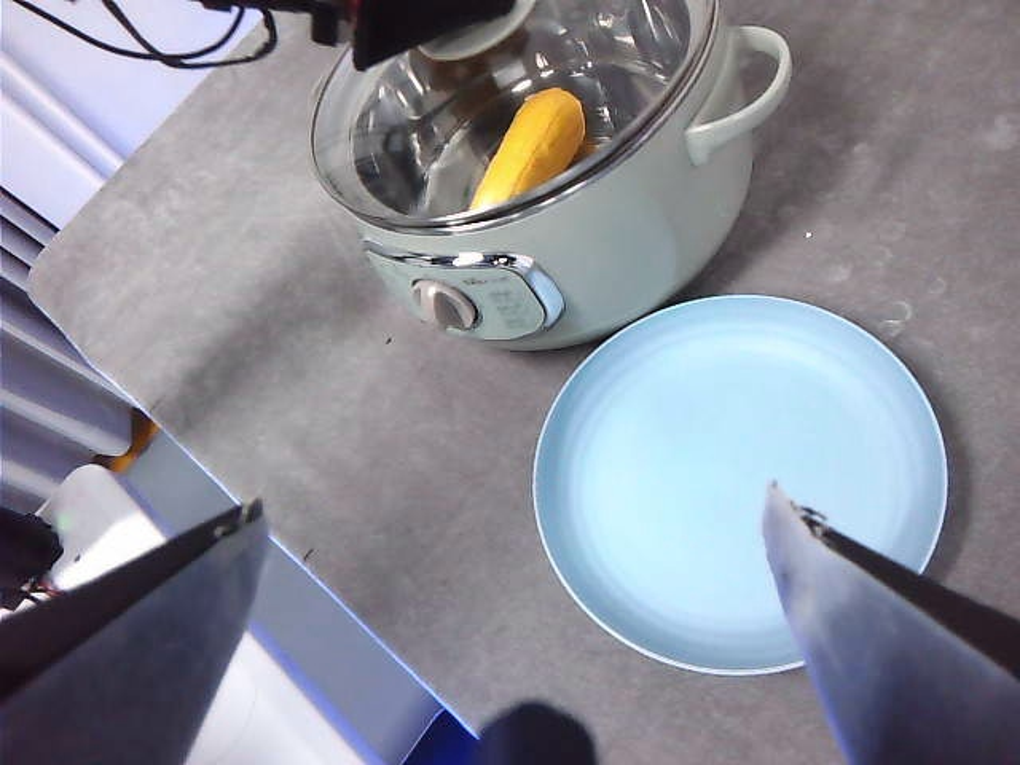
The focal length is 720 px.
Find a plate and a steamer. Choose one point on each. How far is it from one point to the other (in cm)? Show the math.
Plate: at (743, 480), depth ≈ 37.5 cm
Steamer: at (636, 207), depth ≈ 35.9 cm
Offset across the image ≈ 15.0 cm
Depth offset = 37.5 - 35.9 = 1.6 cm
Distance = √(offset across the image² + depth offset²) = √(15.0² + 1.6²) = 15.1 cm
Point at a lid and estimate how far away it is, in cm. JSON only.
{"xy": [622, 64], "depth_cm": 47.4}
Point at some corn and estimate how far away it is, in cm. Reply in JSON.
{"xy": [531, 144], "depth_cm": 44.1}
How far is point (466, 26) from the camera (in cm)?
36.6
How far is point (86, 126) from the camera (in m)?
1.228
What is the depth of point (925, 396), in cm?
36.7
